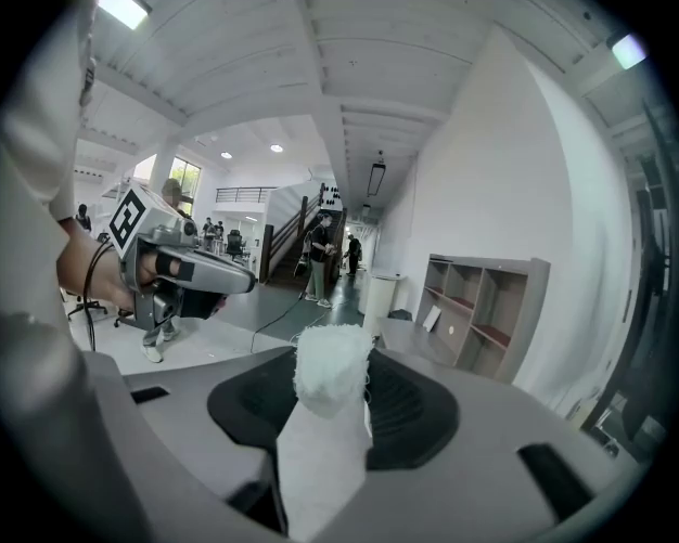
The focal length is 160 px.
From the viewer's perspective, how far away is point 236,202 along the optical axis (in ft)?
20.941

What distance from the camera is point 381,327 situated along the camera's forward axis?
1211 mm

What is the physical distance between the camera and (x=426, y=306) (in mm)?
1291

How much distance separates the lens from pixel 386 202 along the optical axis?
4.456m

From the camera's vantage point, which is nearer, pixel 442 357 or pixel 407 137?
pixel 442 357

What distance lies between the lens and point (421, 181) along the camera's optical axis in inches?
75.12

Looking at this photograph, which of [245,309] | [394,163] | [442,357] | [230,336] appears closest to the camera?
[442,357]

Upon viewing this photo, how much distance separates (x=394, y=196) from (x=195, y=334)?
15.258 ft

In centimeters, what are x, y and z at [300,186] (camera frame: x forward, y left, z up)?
(470.3, 121.5, 267.4)

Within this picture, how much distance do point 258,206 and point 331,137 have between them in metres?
5.798

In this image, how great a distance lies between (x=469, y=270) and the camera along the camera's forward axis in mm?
876

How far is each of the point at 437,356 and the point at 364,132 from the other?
8.843 ft

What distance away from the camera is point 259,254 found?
3.376 meters

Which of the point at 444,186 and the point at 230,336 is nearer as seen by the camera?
the point at 444,186

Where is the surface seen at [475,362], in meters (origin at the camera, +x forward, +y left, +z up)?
(0.643, -0.721, -0.485)

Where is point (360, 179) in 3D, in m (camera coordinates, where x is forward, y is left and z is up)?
(3.371, -0.481, 2.094)

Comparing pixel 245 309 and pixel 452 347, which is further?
pixel 245 309

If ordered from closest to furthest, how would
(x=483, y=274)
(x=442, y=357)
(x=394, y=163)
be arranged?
(x=483, y=274) < (x=442, y=357) < (x=394, y=163)

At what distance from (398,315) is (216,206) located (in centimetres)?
884.5

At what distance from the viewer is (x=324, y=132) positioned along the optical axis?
1.735 metres

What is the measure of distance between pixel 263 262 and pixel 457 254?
3466 millimetres

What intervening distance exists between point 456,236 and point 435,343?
0.814 m

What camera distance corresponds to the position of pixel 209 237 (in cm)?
517.9
